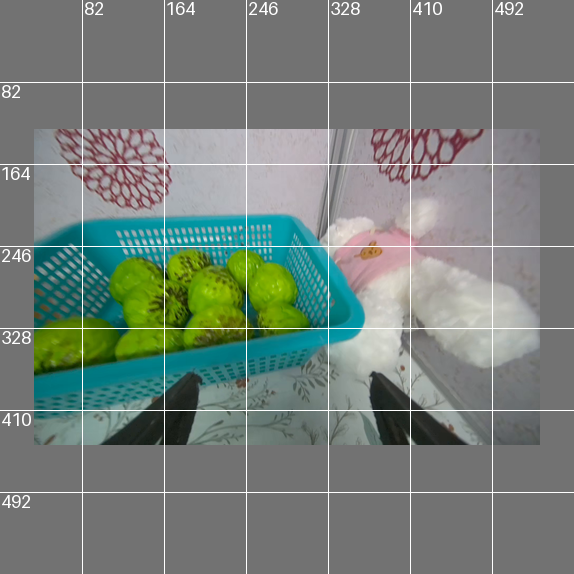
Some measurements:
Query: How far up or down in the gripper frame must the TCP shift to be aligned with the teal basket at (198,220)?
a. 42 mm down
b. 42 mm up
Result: b. 42 mm up
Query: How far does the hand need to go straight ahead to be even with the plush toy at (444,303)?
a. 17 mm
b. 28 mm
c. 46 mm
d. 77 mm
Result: d. 77 mm
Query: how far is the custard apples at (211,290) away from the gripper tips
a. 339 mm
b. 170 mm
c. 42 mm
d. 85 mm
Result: b. 170 mm
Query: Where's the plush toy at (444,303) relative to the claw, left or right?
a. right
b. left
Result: a. right
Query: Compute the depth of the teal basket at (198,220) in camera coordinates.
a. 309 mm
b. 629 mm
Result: a. 309 mm
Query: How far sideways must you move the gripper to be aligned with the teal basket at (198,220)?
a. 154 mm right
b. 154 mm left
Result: b. 154 mm left
